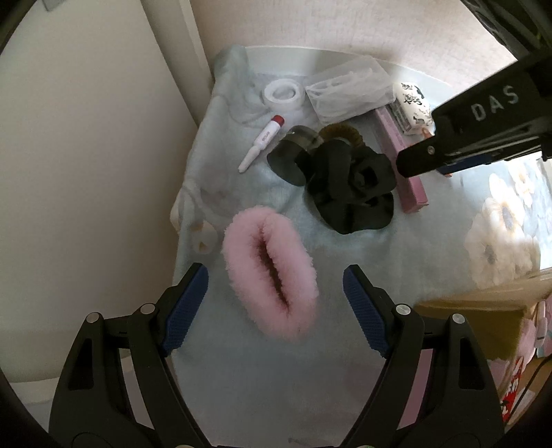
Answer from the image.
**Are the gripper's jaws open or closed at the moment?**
The gripper is open.

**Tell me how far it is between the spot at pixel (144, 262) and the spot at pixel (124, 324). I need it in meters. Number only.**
0.097

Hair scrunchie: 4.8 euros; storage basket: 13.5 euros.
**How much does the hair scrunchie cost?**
The hair scrunchie costs 4.8 euros.

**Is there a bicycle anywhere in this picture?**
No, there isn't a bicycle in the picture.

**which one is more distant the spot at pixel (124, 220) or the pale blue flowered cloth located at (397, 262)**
pale blue flowered cloth located at (397, 262)

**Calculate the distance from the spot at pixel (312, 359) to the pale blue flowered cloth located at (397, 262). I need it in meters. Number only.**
0.099

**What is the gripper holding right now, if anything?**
It isn't holding anything.

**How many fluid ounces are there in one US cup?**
8 fluid ounces

